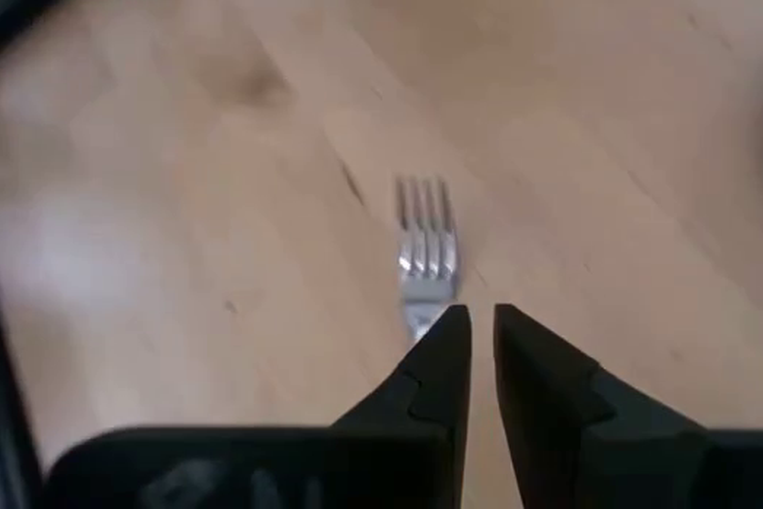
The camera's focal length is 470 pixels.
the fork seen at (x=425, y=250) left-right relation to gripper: Left
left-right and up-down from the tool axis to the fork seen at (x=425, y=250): Left: 17 millimetres, down: 21 millimetres
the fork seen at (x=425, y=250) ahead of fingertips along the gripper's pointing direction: 103 millimetres
